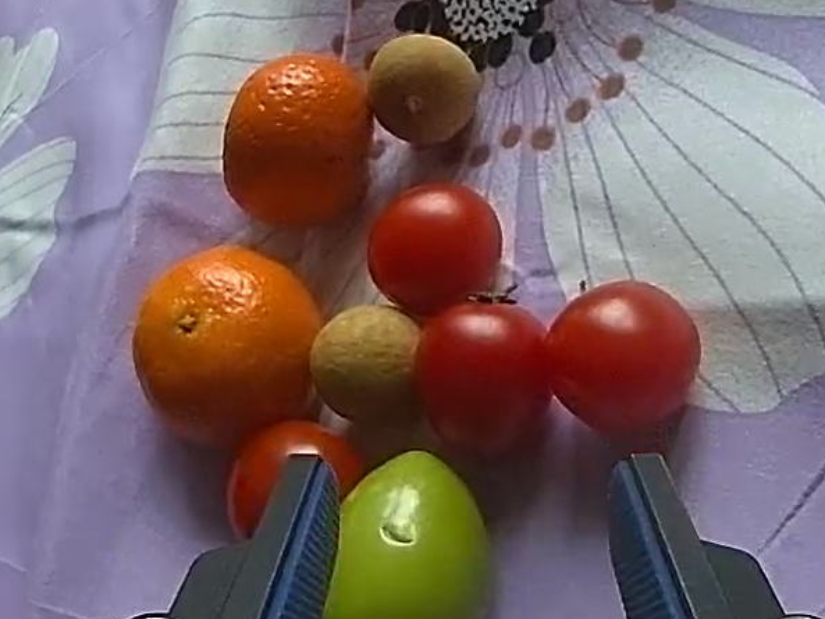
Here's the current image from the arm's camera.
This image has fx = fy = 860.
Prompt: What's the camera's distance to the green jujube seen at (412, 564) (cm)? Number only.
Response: 14.3

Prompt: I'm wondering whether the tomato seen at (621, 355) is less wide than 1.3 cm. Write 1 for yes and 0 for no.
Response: 0

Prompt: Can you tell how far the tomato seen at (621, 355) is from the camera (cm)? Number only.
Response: 14.7

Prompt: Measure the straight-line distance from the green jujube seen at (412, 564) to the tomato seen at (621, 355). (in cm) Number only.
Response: 5.2

